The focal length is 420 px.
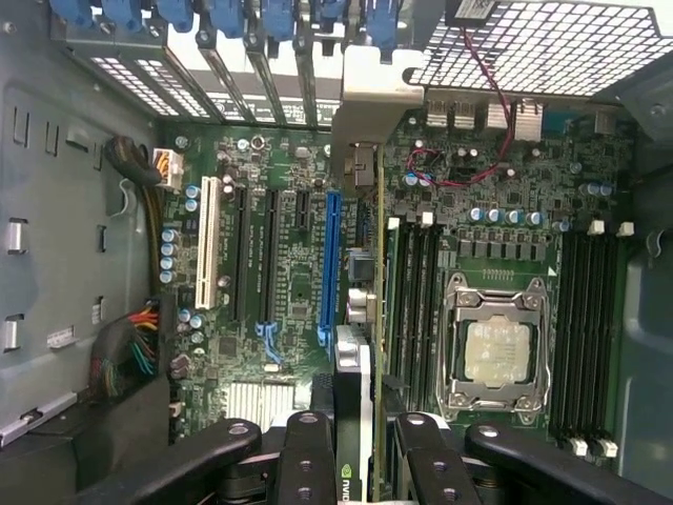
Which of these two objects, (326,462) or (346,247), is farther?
(346,247)

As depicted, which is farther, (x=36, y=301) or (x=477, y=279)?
(x=477, y=279)

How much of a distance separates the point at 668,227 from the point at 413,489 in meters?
0.268

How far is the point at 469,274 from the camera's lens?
284 millimetres

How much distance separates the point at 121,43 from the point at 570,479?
0.210m

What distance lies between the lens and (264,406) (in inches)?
11.06

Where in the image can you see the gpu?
(358,317)

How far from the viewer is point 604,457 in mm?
286

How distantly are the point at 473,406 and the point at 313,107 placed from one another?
222 mm

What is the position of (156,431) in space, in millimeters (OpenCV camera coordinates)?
(-106, 103, 243)

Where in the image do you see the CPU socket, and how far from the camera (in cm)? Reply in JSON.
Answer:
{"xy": [494, 348], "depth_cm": 27.9}

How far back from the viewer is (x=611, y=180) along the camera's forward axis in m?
0.285

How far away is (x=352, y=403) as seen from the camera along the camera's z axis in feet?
0.424

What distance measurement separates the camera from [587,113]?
265mm

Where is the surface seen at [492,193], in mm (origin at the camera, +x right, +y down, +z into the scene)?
(108, -44, 284)

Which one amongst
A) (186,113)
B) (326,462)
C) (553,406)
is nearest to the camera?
(326,462)

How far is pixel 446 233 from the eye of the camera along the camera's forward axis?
0.931 ft

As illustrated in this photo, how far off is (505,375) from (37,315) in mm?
271

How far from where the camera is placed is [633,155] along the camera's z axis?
11.22 inches
